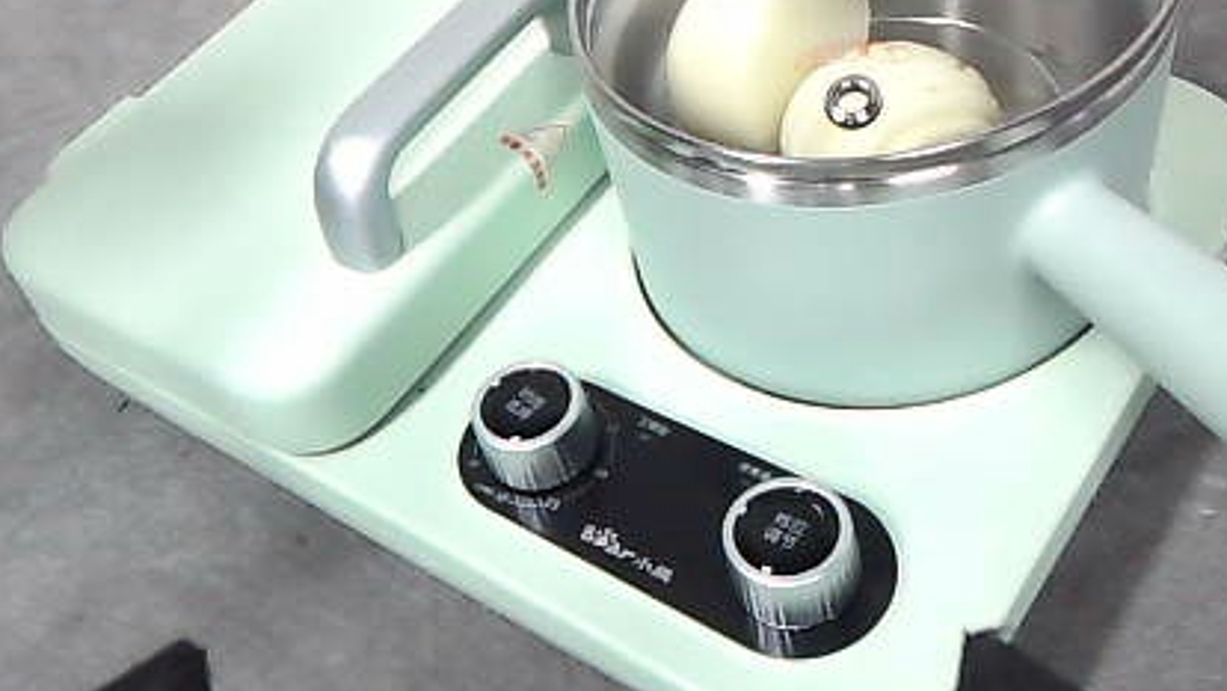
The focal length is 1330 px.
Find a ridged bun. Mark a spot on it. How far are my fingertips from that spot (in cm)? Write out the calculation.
Where the fingertips would meet: at (591, 681), depth ≈ 12.3 cm
Ridged bun: at (890, 99), depth ≈ 35.0 cm
Forward = object depth - fingertip depth = 35.0 - 12.3 = 22.7 cm
Right of the fingertips ≈ 8.0 cm
Down from the fingertips ≈ -9.8 cm
Distance = √(forward² + right² + down²) = √(22.7² + 8.0² + (-9.8)²) = 26.0 cm
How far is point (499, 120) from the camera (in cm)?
42.3
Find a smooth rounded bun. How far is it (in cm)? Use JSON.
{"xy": [763, 43], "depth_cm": 37.8}
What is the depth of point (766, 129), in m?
0.381
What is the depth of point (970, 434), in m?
0.360
